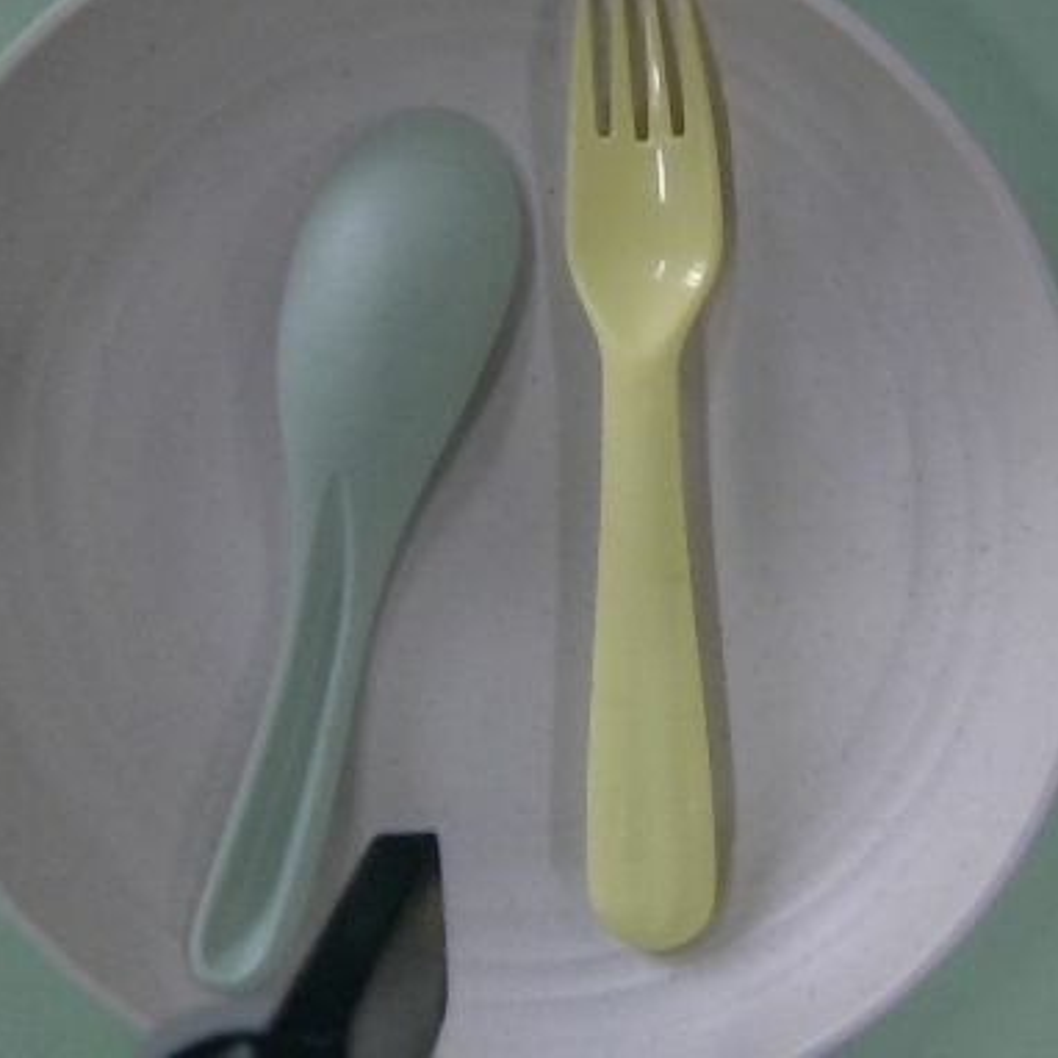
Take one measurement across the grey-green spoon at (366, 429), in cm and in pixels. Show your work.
Physical size ≈ 15.6 cm
Endpoints: (228, 983), (445, 113)
Apparent size = √((445 − 228)² + (983 − 113)²) = 897 px
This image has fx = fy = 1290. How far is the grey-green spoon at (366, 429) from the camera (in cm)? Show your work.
Depth = focal length × physical size / apparent size = 1290 × 15.6 / 897 = 22.4 cm
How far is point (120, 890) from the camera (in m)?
0.23
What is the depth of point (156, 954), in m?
0.23
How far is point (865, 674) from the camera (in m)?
0.22
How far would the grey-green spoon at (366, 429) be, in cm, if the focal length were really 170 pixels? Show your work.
Depth = focal length × physical size / apparent size = 170 × 15.6 / 897 = 3.0 cm
